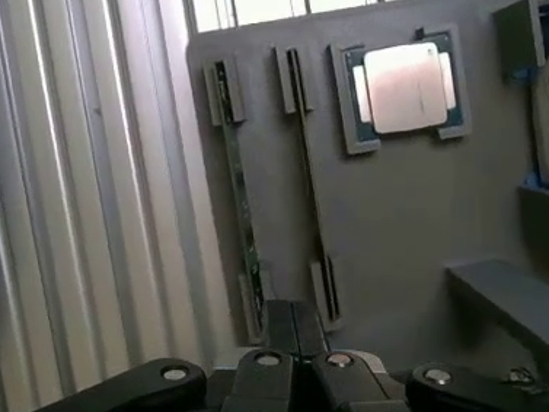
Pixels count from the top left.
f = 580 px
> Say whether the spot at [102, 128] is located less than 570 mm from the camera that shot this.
Yes
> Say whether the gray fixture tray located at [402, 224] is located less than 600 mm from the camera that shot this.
Yes
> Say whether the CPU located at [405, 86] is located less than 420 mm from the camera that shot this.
Yes
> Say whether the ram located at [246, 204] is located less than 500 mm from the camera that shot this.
Yes
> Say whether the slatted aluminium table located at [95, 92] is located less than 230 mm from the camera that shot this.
No
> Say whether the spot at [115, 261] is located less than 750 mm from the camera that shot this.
Yes
